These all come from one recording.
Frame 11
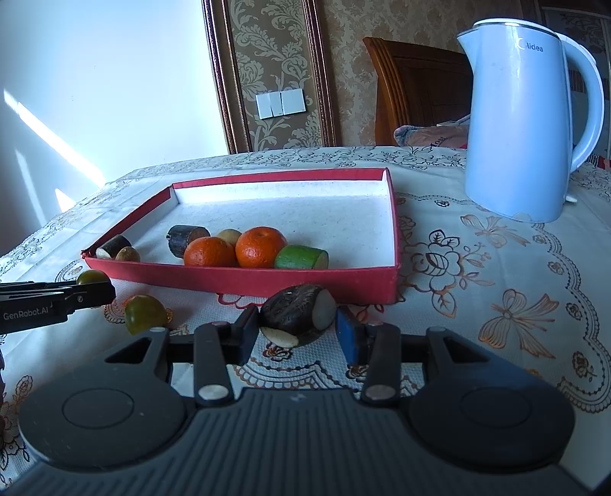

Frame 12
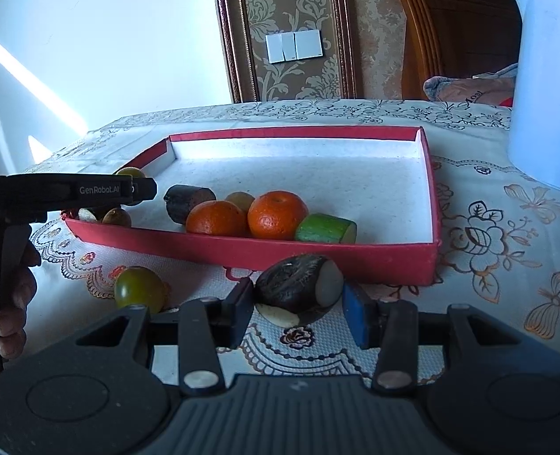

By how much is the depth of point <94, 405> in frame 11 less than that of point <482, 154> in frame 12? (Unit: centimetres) 26.8
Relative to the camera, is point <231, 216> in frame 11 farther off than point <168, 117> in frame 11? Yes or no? No
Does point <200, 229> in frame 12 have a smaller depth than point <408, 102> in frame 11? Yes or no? Yes
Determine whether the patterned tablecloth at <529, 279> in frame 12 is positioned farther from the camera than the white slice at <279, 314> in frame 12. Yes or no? Yes
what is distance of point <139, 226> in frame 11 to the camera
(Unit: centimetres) 33.7
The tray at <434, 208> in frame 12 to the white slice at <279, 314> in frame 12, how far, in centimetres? 12.4
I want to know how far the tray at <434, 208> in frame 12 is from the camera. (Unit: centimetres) 19.1
